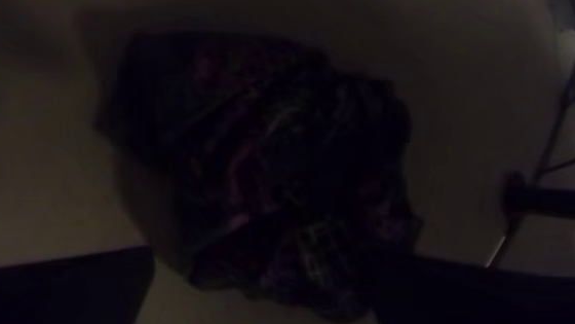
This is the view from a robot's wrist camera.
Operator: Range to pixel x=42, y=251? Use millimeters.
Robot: 178 mm
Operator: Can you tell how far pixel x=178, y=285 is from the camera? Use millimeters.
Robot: 210 mm
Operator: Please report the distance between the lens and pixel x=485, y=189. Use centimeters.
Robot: 30.9 cm
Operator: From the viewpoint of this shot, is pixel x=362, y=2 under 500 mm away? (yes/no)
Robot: Yes
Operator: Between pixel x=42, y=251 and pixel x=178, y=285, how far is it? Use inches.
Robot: 3.6 in
